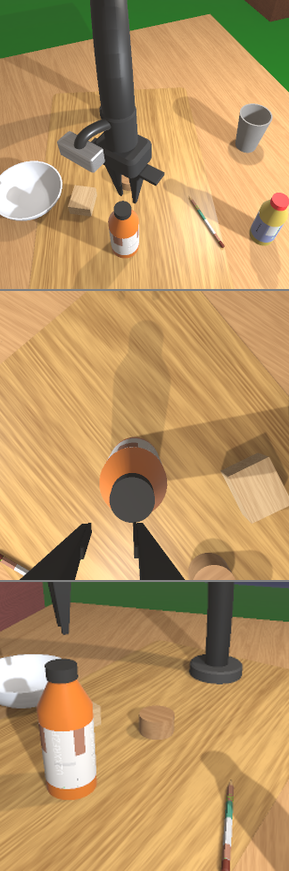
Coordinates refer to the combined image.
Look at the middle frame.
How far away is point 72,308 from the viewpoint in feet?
1.048

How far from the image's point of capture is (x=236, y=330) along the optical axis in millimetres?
327

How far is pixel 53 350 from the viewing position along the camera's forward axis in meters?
0.324

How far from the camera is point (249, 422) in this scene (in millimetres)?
337

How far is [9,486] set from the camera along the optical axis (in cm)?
33.7

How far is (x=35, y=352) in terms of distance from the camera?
323mm

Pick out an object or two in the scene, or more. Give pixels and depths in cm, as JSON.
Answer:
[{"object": "pencil", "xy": [23, 571], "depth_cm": 34.1}, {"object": "block", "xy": [256, 487], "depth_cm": 31.5}, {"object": "bottle", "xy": [132, 485], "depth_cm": 19.7}]

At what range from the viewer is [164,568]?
0.105 m
